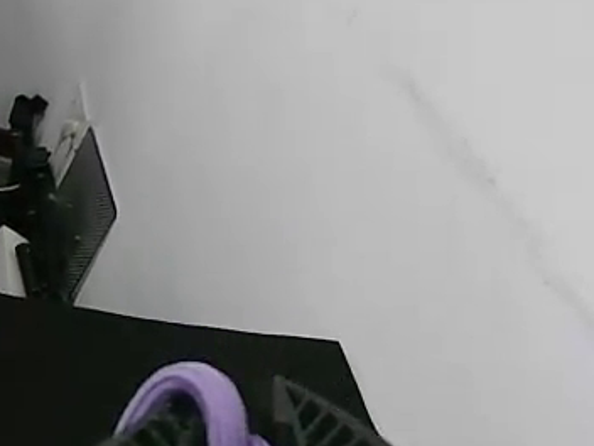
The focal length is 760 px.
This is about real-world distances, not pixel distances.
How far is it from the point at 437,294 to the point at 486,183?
0.096m

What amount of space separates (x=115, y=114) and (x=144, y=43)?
5.03 inches

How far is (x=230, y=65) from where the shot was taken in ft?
2.901

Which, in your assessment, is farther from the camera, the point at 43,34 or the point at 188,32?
the point at 43,34

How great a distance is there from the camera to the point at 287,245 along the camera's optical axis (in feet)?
2.526

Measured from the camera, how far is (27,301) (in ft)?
1.859

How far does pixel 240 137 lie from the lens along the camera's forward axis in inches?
33.68

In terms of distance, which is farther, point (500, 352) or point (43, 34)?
point (43, 34)

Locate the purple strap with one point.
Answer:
(196, 379)

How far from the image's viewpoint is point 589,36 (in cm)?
49.8

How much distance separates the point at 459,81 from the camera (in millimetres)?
595

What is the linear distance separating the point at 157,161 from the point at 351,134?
40.3 centimetres

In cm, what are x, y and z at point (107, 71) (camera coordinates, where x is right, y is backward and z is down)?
(-29.2, -119.8, -23.2)

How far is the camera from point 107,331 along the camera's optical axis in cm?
57.6

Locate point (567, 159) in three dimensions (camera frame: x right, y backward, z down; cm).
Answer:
(17.8, -50.5, -4.1)

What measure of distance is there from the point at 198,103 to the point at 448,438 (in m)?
0.539

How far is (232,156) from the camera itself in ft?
2.844

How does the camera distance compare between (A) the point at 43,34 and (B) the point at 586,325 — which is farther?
(A) the point at 43,34
